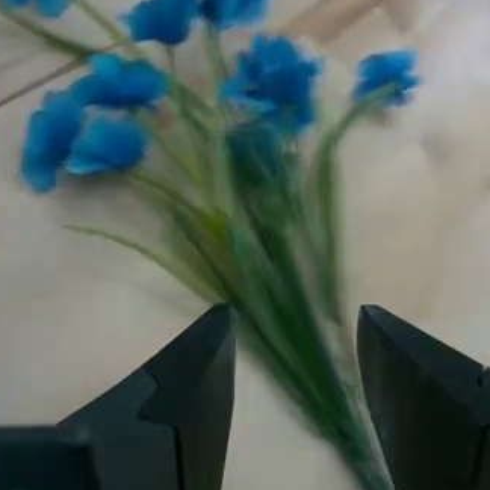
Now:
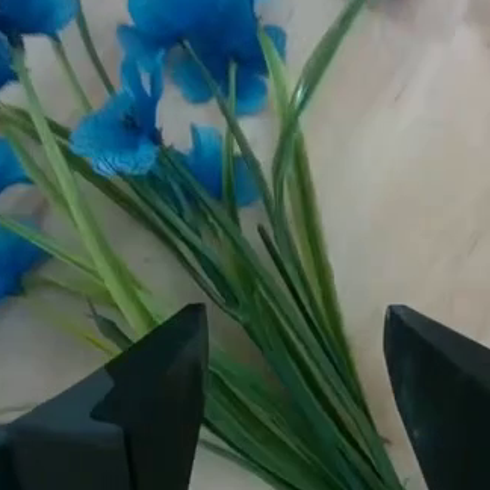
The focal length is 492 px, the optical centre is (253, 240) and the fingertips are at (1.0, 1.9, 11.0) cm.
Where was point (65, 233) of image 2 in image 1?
[175, 143]
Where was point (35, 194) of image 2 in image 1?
[166, 111]
